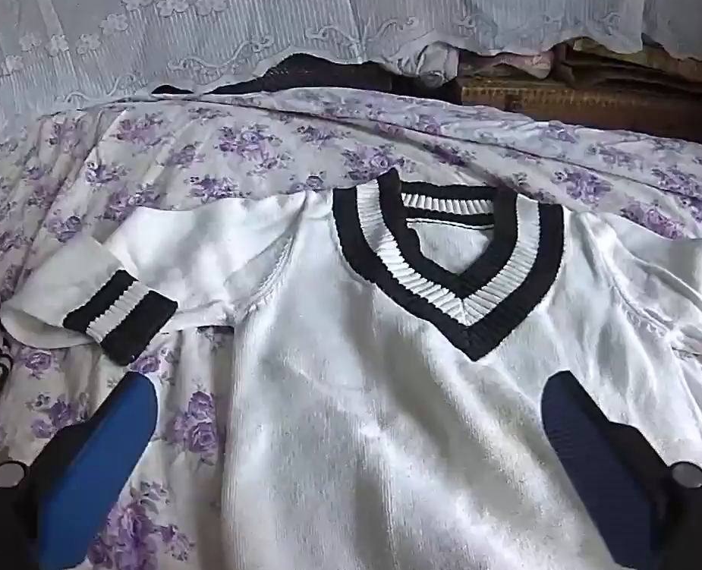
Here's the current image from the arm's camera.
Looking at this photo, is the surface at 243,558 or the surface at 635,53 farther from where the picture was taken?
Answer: surface at 635,53
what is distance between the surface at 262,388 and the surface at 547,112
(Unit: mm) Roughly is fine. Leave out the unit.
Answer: 631
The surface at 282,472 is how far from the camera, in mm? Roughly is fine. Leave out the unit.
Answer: 255
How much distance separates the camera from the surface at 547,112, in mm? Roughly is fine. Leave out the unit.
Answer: 668
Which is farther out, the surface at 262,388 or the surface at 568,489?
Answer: surface at 262,388
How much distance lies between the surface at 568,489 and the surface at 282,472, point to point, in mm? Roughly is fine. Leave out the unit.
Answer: 166
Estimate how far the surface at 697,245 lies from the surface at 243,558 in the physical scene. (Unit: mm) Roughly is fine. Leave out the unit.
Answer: 485
